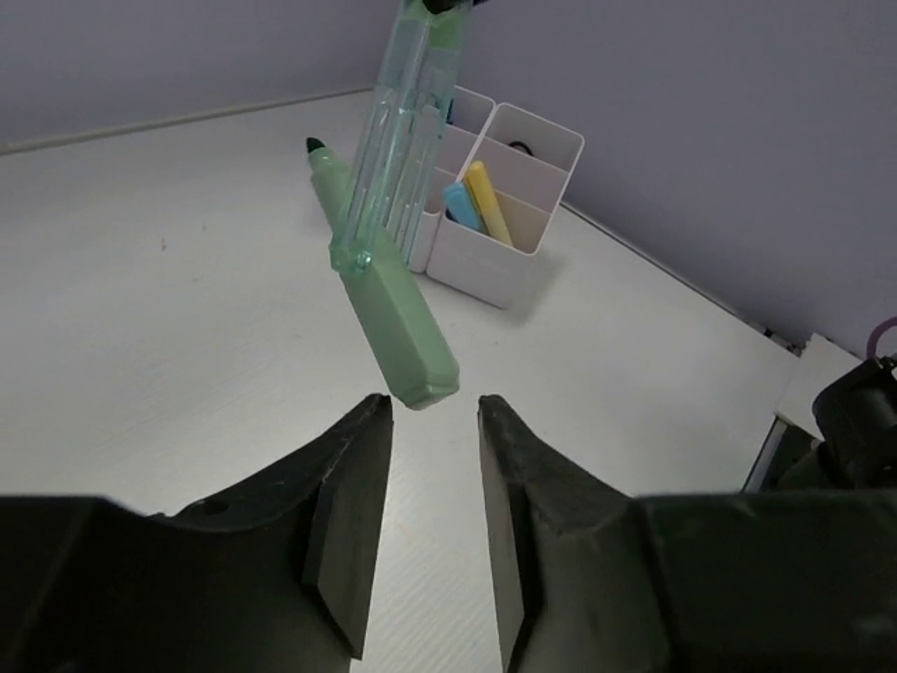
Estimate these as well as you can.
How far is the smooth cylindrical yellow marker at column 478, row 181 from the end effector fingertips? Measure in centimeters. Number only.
36.6
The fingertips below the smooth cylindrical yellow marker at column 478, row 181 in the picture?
yes
